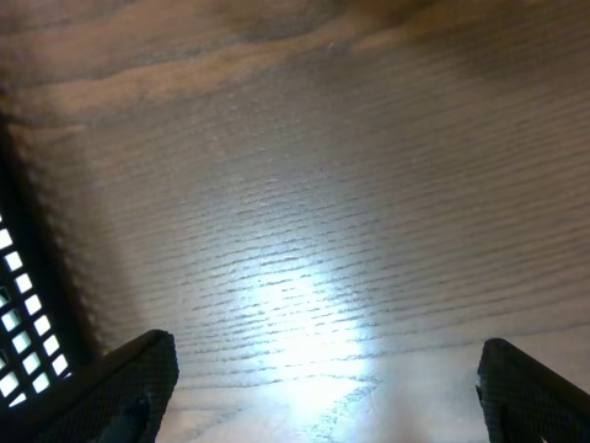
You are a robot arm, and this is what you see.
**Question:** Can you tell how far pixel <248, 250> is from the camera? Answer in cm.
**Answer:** In this image, the depth of pixel <248, 250> is roughly 21.6 cm.

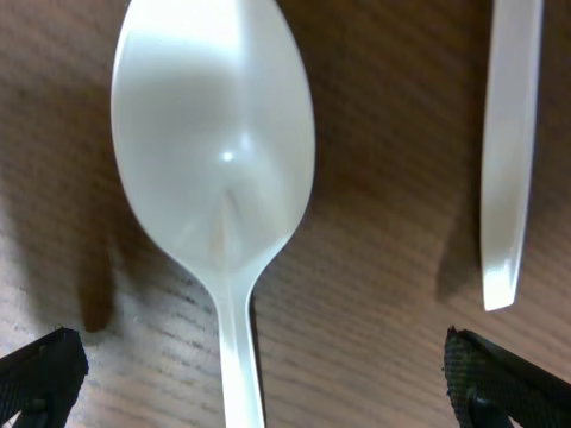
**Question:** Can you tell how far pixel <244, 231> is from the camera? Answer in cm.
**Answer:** In this image, the depth of pixel <244, 231> is roughly 8.7 cm.

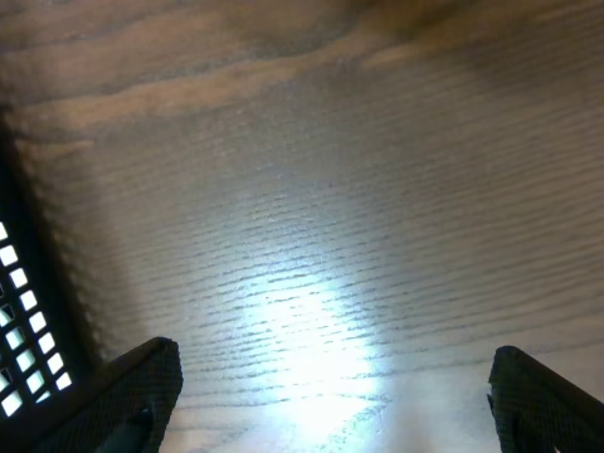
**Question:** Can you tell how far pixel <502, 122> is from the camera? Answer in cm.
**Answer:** In this image, the depth of pixel <502, 122> is roughly 18.1 cm.

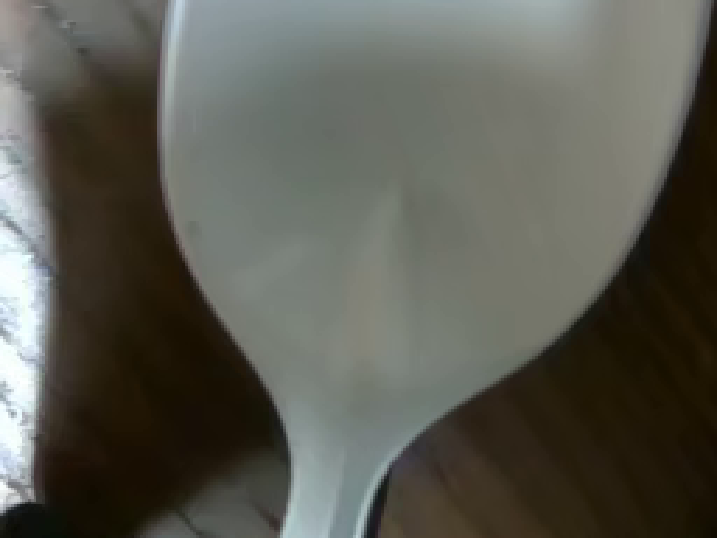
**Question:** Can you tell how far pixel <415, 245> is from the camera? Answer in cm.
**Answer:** In this image, the depth of pixel <415, 245> is roughly 7.8 cm.

